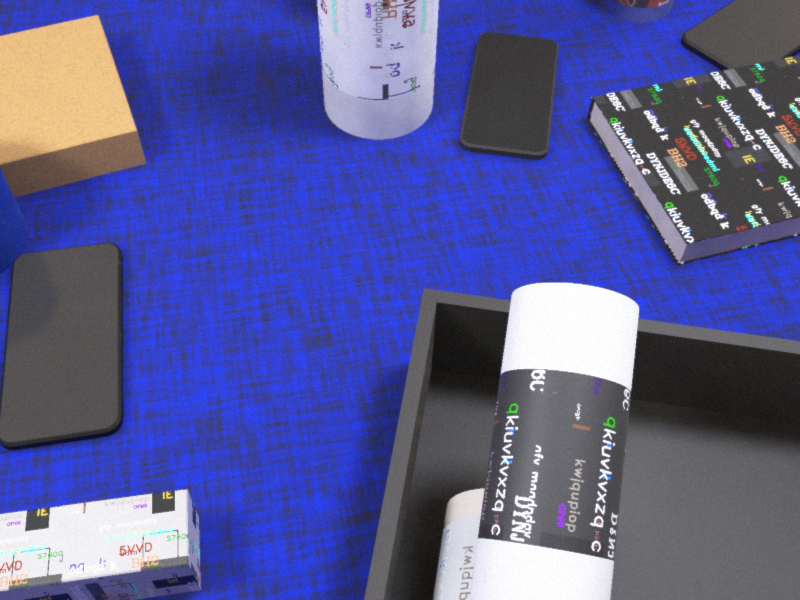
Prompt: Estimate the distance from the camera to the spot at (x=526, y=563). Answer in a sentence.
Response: It's 37.5 cm away.

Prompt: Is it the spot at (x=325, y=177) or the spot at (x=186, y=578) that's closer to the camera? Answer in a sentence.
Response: The spot at (x=186, y=578) sits closer.

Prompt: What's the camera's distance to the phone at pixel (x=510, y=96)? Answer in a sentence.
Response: I'd say 73.2 cm.

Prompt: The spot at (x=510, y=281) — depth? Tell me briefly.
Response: 63.0 cm from the camera.

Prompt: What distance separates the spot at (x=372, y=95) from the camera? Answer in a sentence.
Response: The camera is 67.7 cm from the spot at (x=372, y=95).

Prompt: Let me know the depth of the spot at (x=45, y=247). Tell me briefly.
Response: 64.1 cm, roughly.

